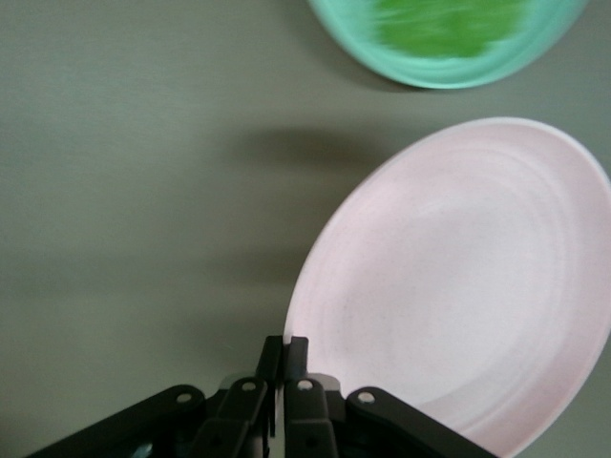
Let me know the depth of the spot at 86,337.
~26.6 cm
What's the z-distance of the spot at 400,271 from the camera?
~17.8 cm
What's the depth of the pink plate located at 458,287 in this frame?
~18.8 cm
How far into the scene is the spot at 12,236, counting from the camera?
~23.9 cm
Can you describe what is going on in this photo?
A black gripper is holding the edge of a pale pink plate, which looks tilted above a plain grey surface. At the top of the view, partly cut off, is a mint-green dish with something bright green in it.
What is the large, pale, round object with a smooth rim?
A pink plate
